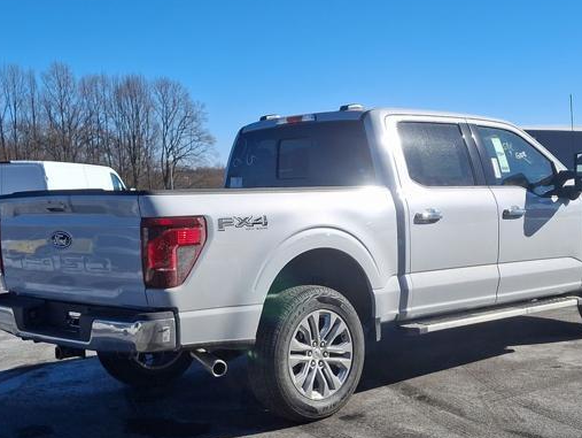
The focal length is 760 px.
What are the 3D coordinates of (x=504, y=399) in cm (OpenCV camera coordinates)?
(151, 127, 525)

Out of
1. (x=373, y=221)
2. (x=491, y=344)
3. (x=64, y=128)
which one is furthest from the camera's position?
(x=64, y=128)

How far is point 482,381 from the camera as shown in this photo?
5746 mm

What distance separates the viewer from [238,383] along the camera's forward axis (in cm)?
608

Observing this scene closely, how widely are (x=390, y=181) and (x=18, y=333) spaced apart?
275 centimetres

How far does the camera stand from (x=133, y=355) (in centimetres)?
454

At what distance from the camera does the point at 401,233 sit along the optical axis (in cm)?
541

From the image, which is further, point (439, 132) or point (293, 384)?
point (439, 132)

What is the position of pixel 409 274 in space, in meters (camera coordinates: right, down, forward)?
(0.86, 0.40, 5.48)

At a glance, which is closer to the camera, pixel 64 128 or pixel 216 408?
pixel 216 408

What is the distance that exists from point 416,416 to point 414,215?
56.7 inches

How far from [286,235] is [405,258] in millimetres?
1132

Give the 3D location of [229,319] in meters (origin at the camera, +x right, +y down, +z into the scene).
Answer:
(-0.37, 0.59, 4.49)

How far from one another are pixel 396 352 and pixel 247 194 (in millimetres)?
2982

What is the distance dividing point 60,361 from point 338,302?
10.8 ft

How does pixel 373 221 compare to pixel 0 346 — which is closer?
pixel 373 221

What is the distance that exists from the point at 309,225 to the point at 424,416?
4.85 ft

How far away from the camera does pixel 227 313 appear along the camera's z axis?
449cm

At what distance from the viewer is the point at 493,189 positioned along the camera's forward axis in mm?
6168

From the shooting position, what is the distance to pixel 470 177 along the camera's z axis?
6.11m

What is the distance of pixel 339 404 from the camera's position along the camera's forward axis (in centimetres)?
499

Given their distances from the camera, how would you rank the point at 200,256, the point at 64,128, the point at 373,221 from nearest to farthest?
the point at 200,256, the point at 373,221, the point at 64,128

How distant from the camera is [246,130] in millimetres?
6736
